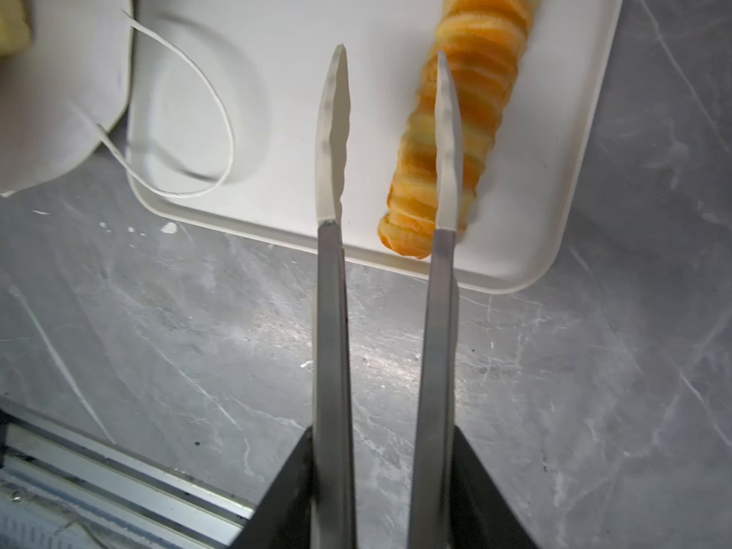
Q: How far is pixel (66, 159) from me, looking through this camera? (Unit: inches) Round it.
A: 10 in.
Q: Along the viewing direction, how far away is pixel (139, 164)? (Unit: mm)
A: 238 mm.
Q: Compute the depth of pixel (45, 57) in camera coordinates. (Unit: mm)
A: 253 mm.
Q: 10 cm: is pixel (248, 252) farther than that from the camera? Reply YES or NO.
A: YES.
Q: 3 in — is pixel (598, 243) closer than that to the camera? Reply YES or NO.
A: NO.
